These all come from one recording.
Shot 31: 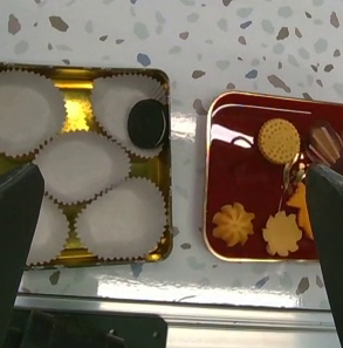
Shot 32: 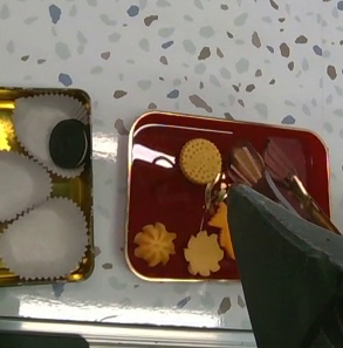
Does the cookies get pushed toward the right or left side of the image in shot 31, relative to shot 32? Right.
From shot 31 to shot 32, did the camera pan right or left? Right.
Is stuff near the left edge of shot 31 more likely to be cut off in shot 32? Yes.
